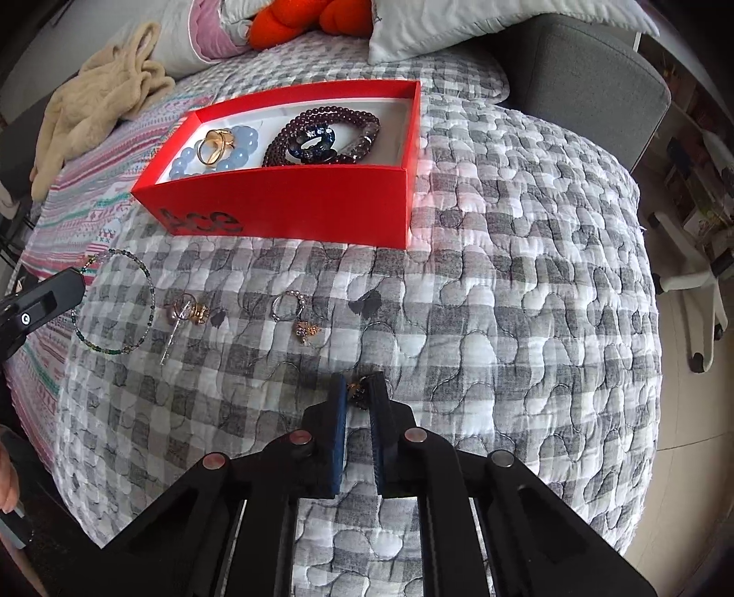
the point at <474, 123> distance from the red Ace box at <298, 206> (centimetres) ... 17.8
the point at <291, 282> to the small gold earring at <355, 391> straight line (centimetres) ... 7.0
distance from camera to the gold charm at <306, 331> (centimetres) ... 14.0
the point at <307, 314> distance from the gold charm at <306, 331> (centimetres) ... 0.9
nearer to lens (the small gold earring at <355, 391> / the point at <312, 409>) ... point at <312, 409>
range to the red Ace box at <298, 206> (centimetres) ... 13.3
the point at <474, 123> or the point at <170, 369> farther away ... point at <474, 123>
